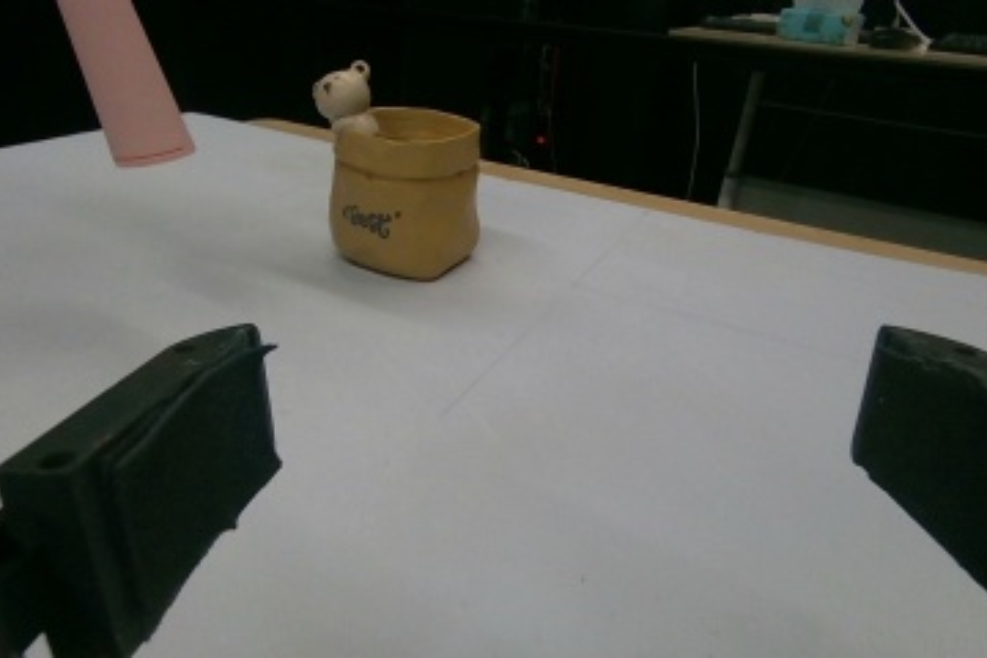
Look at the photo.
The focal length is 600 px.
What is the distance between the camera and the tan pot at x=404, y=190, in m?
0.300
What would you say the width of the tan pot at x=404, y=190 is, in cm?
7.7
